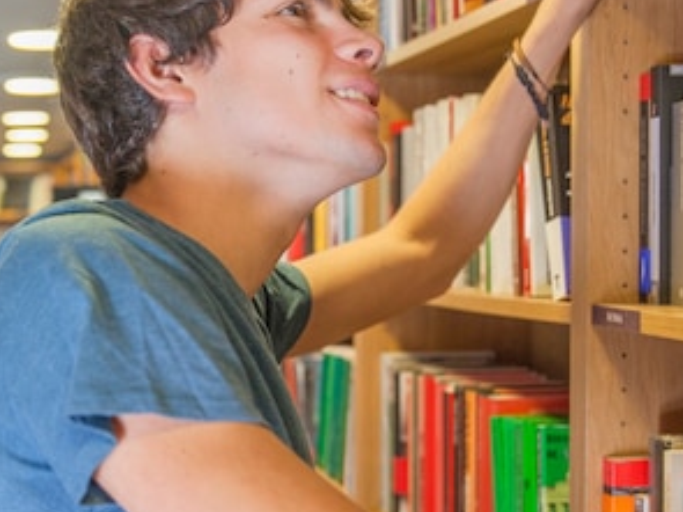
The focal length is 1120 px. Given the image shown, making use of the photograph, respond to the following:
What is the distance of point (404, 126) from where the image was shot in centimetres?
208

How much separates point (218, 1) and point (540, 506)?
79 cm

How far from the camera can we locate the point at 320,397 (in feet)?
8.14

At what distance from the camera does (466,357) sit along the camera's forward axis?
2.01 meters

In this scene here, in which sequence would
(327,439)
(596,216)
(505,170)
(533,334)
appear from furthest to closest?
1. (327,439)
2. (533,334)
3. (505,170)
4. (596,216)

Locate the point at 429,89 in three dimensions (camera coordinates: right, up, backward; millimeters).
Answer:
(162, 309, -2122)

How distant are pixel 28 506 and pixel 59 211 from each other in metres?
0.23

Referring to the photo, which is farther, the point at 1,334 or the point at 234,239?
the point at 234,239

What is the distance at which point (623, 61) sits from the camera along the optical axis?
125 cm

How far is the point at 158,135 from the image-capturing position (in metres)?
1.10

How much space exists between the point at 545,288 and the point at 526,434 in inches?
7.8

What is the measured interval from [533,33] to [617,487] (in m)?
0.51

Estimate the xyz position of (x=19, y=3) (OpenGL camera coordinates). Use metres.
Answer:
(-0.98, 0.77, -3.41)

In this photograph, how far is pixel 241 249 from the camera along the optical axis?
3.53 ft

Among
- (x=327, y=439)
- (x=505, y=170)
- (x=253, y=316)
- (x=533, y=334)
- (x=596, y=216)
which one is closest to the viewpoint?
(x=253, y=316)

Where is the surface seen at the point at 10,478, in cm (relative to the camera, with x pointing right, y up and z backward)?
(-26, -17, -86)

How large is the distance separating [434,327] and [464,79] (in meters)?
0.46

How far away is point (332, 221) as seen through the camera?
8.03 ft

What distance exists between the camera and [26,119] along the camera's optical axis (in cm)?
644

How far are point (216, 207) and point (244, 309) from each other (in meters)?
0.15

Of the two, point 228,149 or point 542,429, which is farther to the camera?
point 542,429

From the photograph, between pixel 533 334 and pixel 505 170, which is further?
pixel 533 334

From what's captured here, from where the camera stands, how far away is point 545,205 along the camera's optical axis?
1479 millimetres
